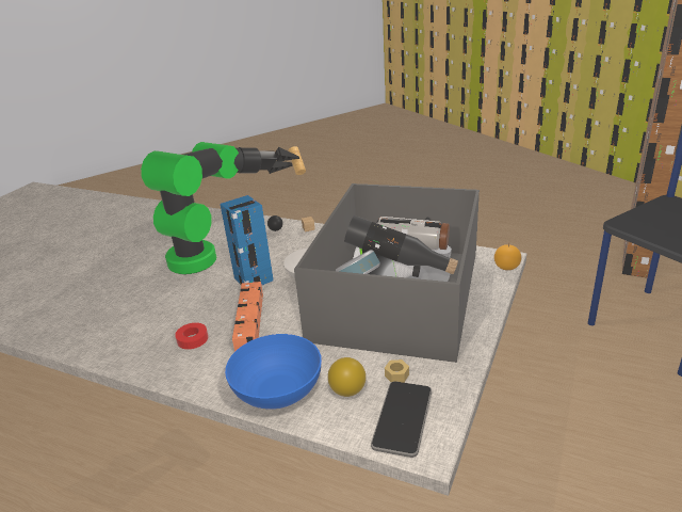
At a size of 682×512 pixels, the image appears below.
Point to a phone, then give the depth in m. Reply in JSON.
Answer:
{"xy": [402, 419], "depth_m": 0.930}

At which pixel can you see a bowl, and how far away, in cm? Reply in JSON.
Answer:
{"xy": [274, 370], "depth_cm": 105.8}

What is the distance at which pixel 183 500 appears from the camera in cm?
175.6

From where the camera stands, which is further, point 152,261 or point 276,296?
point 152,261

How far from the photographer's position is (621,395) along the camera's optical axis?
78.91 inches

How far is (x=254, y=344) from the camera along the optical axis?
105.3 cm

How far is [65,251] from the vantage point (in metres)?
1.55

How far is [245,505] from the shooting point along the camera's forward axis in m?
1.73

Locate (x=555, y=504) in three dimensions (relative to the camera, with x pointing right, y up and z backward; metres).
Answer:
(0.621, -0.717, -1.656)

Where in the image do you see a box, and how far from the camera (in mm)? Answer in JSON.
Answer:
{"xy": [247, 240], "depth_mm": 1259}

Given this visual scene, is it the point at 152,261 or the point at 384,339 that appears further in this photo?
the point at 152,261

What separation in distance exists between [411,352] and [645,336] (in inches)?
63.44

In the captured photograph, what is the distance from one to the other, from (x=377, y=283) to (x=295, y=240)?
536 millimetres

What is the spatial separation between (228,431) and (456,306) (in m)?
1.27

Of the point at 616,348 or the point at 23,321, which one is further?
the point at 616,348

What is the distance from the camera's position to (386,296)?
102.1cm

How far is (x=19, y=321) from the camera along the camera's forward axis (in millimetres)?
1270

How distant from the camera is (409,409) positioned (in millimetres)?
949

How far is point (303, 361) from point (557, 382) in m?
1.37

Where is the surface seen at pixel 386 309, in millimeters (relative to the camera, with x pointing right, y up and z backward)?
(82, -97, -1037)
